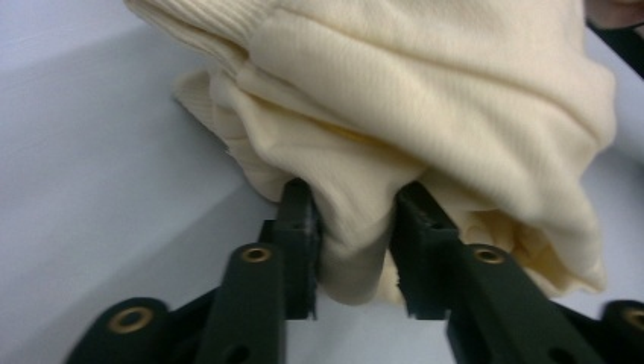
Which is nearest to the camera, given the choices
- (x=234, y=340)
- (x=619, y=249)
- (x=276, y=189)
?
(x=234, y=340)

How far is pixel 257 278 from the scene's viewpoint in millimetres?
61

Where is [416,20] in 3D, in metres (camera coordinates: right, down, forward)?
(0.022, -0.038, 0.077)

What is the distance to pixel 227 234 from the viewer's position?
0.365ft

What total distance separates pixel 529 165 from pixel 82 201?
0.407ft

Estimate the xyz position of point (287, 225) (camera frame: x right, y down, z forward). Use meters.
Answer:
(-0.008, 0.010, 0.074)

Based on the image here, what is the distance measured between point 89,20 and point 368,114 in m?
0.12

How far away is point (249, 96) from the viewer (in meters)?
0.09

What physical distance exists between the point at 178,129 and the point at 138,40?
0.139 ft

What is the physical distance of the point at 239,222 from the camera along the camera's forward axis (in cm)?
11.5

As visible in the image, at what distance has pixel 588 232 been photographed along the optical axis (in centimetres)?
8.7

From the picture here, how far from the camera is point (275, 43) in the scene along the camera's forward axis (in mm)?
77

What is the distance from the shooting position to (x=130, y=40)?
12.7 centimetres

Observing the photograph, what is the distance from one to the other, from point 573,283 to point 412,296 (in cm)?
6.5

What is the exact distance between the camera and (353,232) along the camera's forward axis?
0.287 feet

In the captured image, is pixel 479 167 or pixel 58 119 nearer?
pixel 479 167

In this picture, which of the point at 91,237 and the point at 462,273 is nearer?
the point at 462,273
